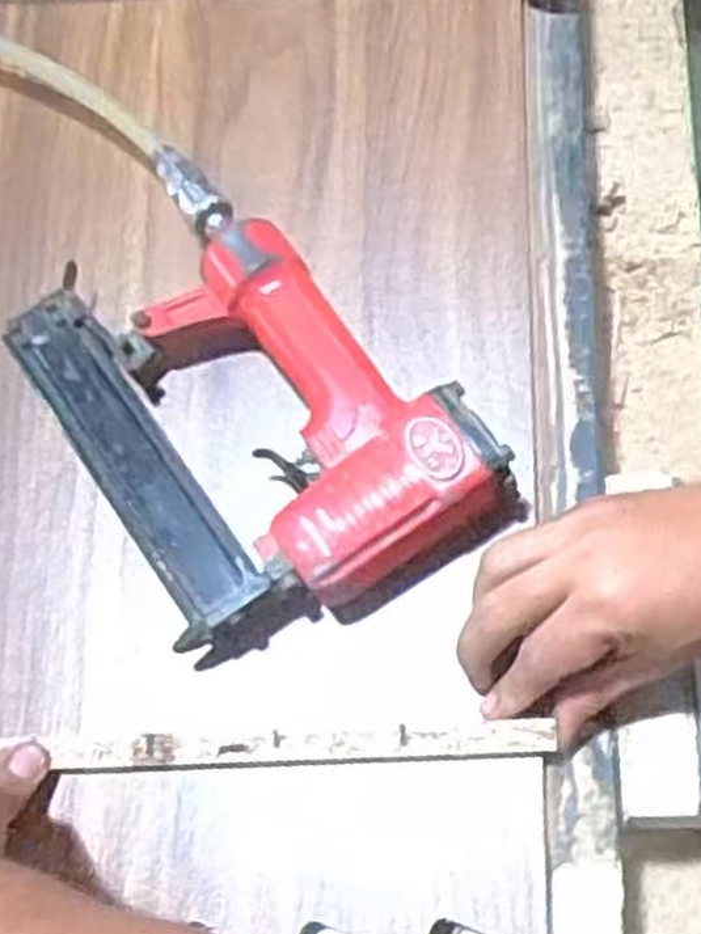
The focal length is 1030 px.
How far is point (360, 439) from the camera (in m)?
0.485
